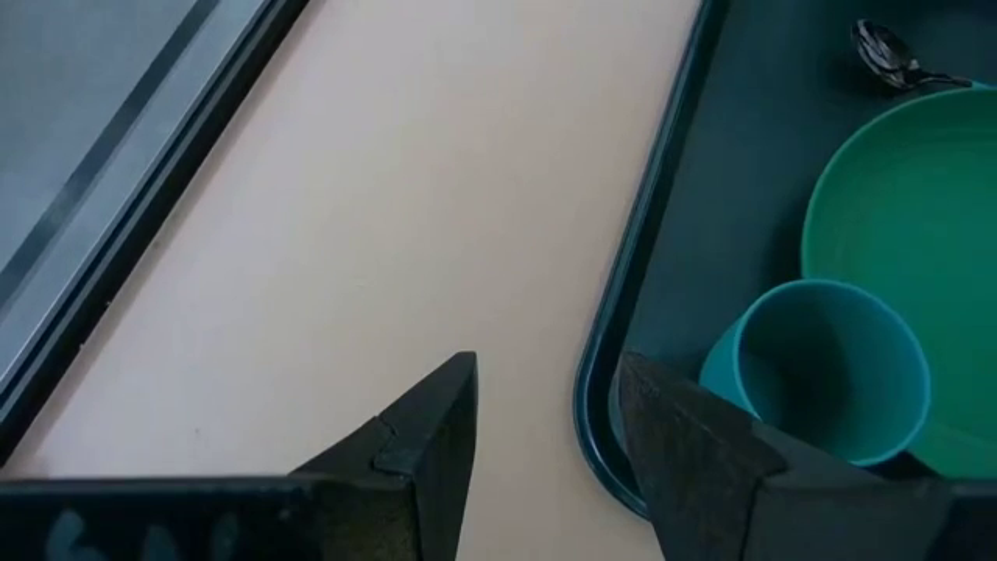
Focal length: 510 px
(1) Which vertical edge of the picture, right or left, is nearest to the tray near (776, 92)?
A. left
B. right
Solution: B.
(2) To put the cup near (815, 360) at the image centre by sliding the object itself, should it move left or right?
A. left
B. right
Solution: A.
(3) If only the cup near (815, 360) can be moved, which way, right or left, should it go in the camera image to line up with the gripper?
A. left
B. right
Solution: A.
(4) Which way should the tray near (776, 92) slide to reach the nearer side edge of the photo, left or right?
A. right
B. left
Solution: A.
